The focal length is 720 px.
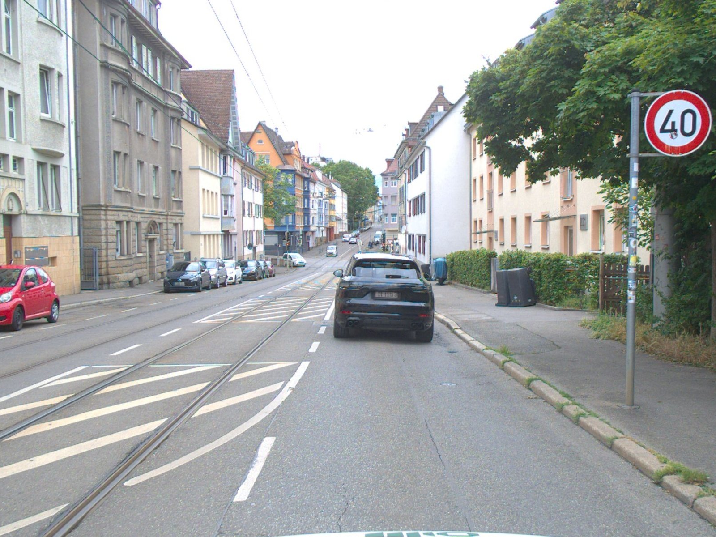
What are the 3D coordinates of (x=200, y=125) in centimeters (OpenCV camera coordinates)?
(-1149, -988, 5303)

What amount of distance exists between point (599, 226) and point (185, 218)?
36058 millimetres

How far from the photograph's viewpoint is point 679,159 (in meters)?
8.35

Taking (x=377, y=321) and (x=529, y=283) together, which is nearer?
(x=377, y=321)

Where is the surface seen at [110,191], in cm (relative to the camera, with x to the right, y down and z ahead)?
(-1184, -352, 3502)

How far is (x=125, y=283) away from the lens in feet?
118

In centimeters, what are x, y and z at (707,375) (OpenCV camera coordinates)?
(414, 121, 843)

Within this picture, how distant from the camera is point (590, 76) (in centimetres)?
812

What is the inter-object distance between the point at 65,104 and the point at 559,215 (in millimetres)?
19426

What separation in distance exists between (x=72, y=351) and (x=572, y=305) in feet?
38.6

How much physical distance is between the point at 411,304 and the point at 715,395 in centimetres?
655

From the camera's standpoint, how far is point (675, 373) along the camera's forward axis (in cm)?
862

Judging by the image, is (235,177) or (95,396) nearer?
(95,396)

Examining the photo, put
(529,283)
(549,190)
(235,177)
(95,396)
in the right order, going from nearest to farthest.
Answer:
1. (95,396)
2. (529,283)
3. (549,190)
4. (235,177)

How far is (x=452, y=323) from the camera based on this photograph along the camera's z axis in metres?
16.3

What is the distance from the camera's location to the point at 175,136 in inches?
1851

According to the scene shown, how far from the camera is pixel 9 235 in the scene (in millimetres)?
25002

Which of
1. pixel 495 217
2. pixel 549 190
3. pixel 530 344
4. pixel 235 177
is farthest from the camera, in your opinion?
pixel 235 177

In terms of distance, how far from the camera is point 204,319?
60.3 ft

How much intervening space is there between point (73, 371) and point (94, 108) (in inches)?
1042

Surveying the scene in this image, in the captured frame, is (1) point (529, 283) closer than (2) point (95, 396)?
No

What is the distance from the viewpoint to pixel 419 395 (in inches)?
324

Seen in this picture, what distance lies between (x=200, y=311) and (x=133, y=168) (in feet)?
66.6
